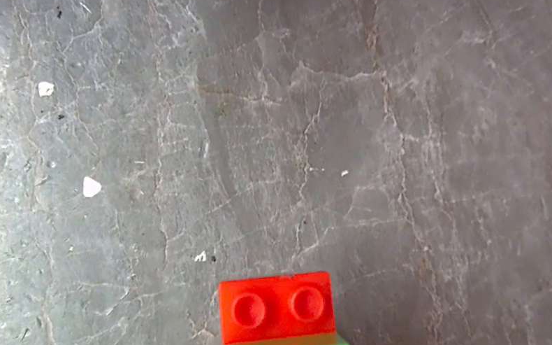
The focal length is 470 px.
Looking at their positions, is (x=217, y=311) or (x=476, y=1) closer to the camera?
(x=217, y=311)

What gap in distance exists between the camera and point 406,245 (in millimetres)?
232

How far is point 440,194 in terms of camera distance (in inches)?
9.39

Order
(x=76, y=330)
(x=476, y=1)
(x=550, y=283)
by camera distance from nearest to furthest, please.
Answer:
(x=76, y=330), (x=550, y=283), (x=476, y=1)

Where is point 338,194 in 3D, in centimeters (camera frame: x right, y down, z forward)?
(3.1, 1.1, 23.4)

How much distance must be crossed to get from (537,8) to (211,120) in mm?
185

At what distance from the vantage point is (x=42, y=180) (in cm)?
22.3

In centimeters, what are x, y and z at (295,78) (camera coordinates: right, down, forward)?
(1.0, -4.3, 24.2)

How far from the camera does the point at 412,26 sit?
0.252m

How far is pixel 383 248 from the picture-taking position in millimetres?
231

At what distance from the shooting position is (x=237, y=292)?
129 millimetres

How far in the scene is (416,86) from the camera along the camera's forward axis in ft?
0.810

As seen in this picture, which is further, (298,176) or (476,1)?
(476,1)

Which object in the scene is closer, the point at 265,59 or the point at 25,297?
the point at 25,297

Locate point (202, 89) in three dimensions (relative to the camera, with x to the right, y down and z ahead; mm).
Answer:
(-36, -37, 237)

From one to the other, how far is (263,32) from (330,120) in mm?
53

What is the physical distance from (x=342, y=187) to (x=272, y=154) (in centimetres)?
3.8

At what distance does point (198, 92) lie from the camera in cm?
23.6

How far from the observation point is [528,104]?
0.251m

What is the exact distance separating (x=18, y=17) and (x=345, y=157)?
0.168 m

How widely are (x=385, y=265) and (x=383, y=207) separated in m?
0.027

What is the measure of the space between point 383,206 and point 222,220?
3.17 inches

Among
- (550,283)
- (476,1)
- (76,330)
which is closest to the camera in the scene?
(76,330)
